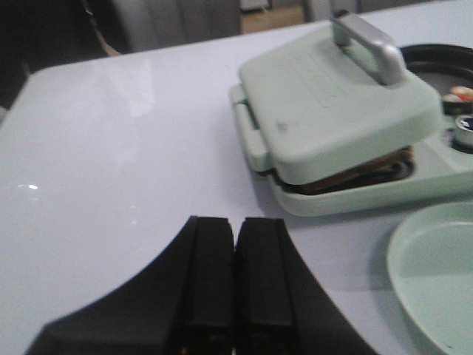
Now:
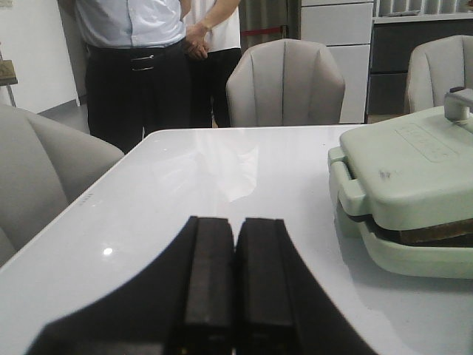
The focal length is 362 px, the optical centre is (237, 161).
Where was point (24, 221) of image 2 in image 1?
out of view
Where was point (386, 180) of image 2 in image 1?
[284, 134]
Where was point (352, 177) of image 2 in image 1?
[254, 125]
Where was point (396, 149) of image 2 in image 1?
[292, 90]
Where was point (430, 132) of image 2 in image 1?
[322, 65]
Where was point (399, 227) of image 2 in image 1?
[301, 181]
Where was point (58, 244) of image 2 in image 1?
out of view
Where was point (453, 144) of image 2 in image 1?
[342, 80]
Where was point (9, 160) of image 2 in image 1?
out of view
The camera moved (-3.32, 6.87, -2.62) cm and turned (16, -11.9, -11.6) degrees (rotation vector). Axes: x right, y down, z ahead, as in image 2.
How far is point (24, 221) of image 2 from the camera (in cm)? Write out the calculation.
Match in image 1: out of view, so can't triangulate
Estimated depth ~ 62.1 cm
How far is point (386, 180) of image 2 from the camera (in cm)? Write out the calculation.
Match in image 1: (284, 134)
Lens distortion: small
Corrected for the turn = (284, 134) rotated by (-16, 11.9, 11.6) degrees = (360, 256)
Disparity in y = 256 - 180 = 76 px
Pixels from centre = 256 - 161 = 95 px
Depth = (focal length * move down - pixels from centre * move ahead) / disparity = (362 * 6.87 - 95 * (-2.62)) / 76 = (2486.94 - (-248.9)) / 76 = 2735.84 / 76 = 36.0 cm
